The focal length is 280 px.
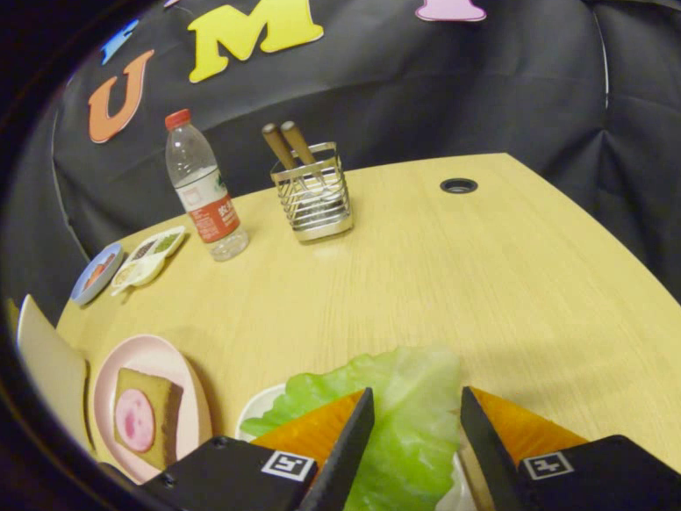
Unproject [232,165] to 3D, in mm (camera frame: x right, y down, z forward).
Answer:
(-300, -261, 665)

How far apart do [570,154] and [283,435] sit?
84.4 centimetres

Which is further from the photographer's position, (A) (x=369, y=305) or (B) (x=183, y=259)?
(B) (x=183, y=259)

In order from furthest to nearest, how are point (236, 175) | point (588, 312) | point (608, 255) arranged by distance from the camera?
point (236, 175)
point (608, 255)
point (588, 312)

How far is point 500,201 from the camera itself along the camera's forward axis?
33.9 cm

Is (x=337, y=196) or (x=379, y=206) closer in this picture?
(x=337, y=196)

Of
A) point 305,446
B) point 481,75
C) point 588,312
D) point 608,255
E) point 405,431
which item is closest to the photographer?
point 305,446

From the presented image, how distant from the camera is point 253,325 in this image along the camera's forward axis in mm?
255

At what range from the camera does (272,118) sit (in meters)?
0.594

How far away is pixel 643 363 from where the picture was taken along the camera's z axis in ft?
0.305

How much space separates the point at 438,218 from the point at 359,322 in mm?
193

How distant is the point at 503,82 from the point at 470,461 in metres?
0.774

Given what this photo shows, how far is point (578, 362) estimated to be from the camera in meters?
0.125

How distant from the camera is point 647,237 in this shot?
358 mm

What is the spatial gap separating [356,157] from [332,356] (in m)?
0.577

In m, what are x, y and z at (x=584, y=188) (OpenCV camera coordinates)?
(0.643, -0.230, 0.536)

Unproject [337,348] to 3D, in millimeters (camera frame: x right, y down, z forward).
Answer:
(-6, 80, 208)

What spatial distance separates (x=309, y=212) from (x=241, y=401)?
25.2cm

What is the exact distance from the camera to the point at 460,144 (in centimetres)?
60.3

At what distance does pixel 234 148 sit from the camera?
0.638m

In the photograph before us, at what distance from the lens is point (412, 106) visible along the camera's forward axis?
559 millimetres

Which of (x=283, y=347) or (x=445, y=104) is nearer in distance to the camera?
(x=283, y=347)

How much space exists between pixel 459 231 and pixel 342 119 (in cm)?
46.6
